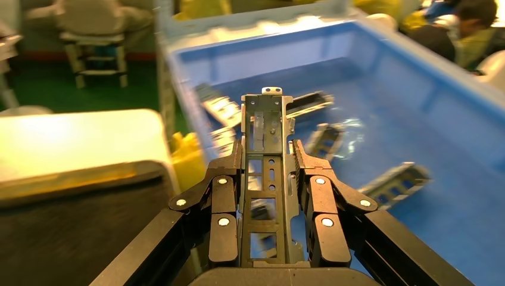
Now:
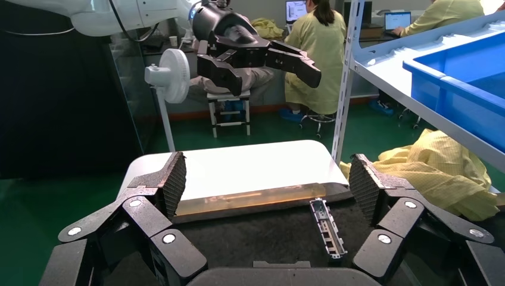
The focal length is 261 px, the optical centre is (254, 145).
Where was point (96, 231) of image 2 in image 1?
on the gripper
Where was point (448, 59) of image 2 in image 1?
[219, 56]
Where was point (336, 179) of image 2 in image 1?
[158, 155]
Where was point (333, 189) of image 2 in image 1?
[145, 168]
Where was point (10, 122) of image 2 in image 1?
out of view
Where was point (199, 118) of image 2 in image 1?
[62, 61]
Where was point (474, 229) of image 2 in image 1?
on the gripper
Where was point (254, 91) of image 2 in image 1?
[131, 35]
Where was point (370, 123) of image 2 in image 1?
hidden
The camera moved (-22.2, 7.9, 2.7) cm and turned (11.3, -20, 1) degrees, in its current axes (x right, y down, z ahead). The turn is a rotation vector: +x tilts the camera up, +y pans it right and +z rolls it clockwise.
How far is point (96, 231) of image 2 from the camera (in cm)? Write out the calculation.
Same point in image 1: it moves with the camera, so can't triangulate
Depth by eye ≈ 8.7 cm
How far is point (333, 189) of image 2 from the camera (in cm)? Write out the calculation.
Same point in image 1: (145, 168)
Lens distortion: small
Corrected for the turn = (145, 168) rotated by (-11.3, 20, -1) degrees = (241, 219)
Shift in x = 241 - 333 = -92 px
Pixels from centre = 241 - 254 = -13 px
Depth = (focal length · move right - pixels from centre · move ahead) / shift = (261 · (-22.2) - (-13) · 2.7) / (-92) = (-5794.2 - (-35.1)) / (-92) = -5759.1 / (-92) = 62.6 cm
